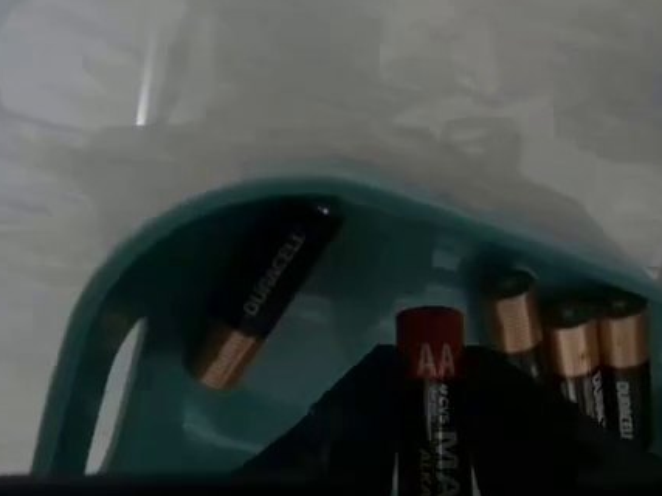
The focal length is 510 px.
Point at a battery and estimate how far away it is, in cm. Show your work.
Pixel: (625, 316)
Edge pixels: (604, 371), (650, 368)
Apparent size = √((650 - 604)² + (371 - 368)²) = 46 px
Real size ≈ 1.2 cm
Distance = focal length · real size / apparent size = 510 · 1.2 / 46 = 13.3 cm
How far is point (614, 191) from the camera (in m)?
0.126
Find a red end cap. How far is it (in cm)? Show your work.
Pixel: (430, 326)
Edge pixels: (429, 307), (429, 378)
Apparent size = 378 - 307 = 71 px
Real size ≈ 1.3 cm
Distance = focal length · real size / apparent size = 510 · 1.3 / 71 = 9.3 cm
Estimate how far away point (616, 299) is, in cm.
13.0
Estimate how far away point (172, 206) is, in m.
0.115
